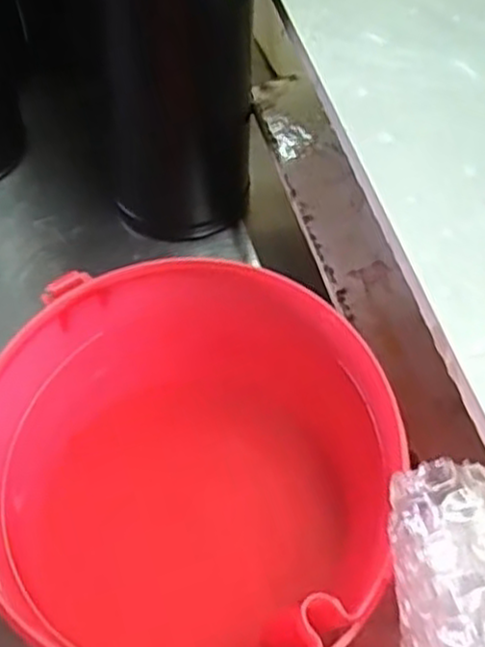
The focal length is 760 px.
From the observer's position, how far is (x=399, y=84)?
0.30m

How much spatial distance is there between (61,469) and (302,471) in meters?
0.10

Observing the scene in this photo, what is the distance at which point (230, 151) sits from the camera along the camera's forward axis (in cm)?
42.2

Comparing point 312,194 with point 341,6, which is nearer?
point 341,6

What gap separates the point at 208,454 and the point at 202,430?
1.1cm

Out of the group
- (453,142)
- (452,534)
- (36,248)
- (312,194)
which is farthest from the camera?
(36,248)

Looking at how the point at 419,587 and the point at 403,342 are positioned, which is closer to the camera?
the point at 419,587

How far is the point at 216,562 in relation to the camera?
32.6 centimetres

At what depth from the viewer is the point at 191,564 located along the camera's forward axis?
32.7 cm

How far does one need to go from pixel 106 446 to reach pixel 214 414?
0.152 feet

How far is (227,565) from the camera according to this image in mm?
325

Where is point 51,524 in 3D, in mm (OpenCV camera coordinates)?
(-77, 81, 312)

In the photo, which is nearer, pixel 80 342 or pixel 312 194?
pixel 80 342

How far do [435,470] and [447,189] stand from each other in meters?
0.11

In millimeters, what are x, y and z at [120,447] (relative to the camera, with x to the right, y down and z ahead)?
(-51, 51, 321)

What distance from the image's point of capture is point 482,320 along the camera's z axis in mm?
240

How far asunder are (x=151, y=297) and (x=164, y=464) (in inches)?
2.95

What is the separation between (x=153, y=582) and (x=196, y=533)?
0.088 feet

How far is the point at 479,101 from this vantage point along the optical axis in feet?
0.96

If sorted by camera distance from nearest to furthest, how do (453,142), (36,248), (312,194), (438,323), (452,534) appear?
(452,534) < (438,323) < (453,142) < (312,194) < (36,248)

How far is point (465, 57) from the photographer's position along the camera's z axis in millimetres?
309

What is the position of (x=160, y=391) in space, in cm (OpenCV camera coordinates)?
(-3.4, 2.8, 32.0)

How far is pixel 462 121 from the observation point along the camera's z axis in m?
0.29
